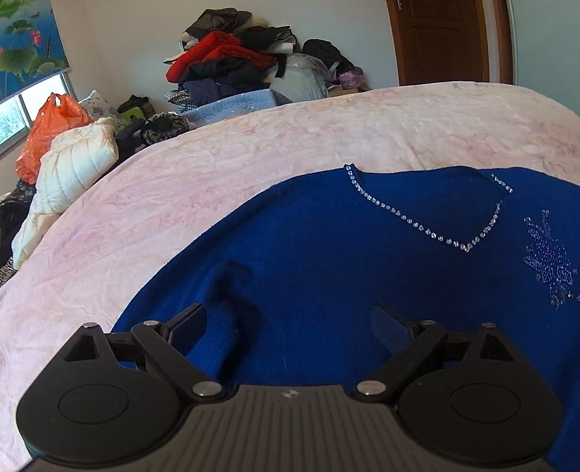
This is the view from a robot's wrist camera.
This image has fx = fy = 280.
Estimate how far from the lens the pink bedspread @ 181,185 is.
The z-distance from the camera to the pink bedspread @ 181,185 is 42.4 centimetres.
What's the range from the camera to the spot at 288,408?
As far as I can tell, the spot at 288,408 is 5.3 centimetres from the camera.
distance from the spot at 197,8 to the pink bedspread @ 181,185?
The pink bedspread @ 181,185 lies at a distance from the spot at 197,8 of about 231.0 centimetres.
Let me know whether the spot at 111,261 is farther from the camera than 60 centimetres.
No
the depth at the spot at 465,79?
Measured from the camera, the spot at 465,79 is 181.9 centimetres away.
Depth to the spot at 371,78, please.
The distance between the lens and the spot at 371,78 is 201.4 centimetres.
Need the closer of the spot at 197,8 and the spot at 207,238 to the camera.
Looking at the spot at 197,8 and the spot at 207,238, what sits nearer the lens is the spot at 207,238.
Quick one: depth of the spot at 79,93?
Looking through the camera, the spot at 79,93 is about 175.8 centimetres away.
